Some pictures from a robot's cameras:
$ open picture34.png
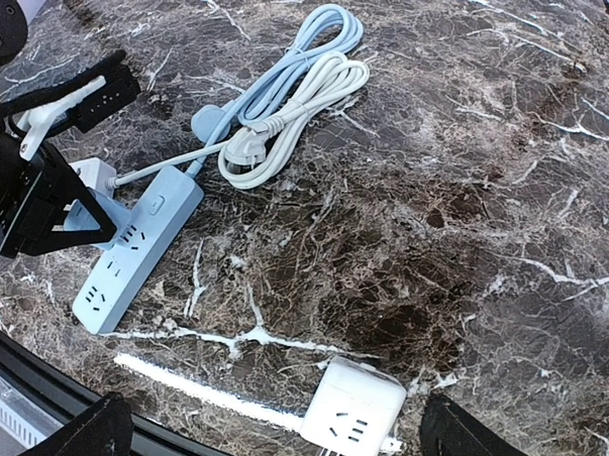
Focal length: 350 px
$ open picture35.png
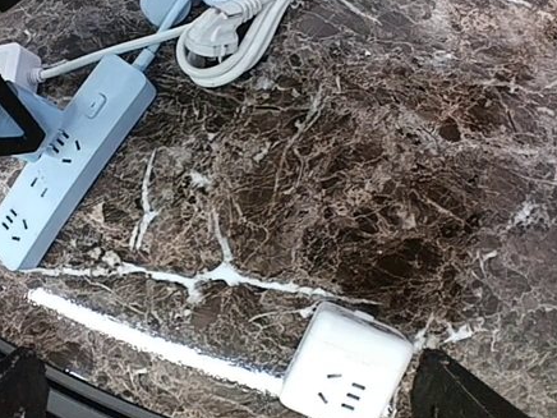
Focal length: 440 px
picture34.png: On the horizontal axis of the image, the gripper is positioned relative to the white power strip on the right.
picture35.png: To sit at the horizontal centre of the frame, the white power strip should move right.
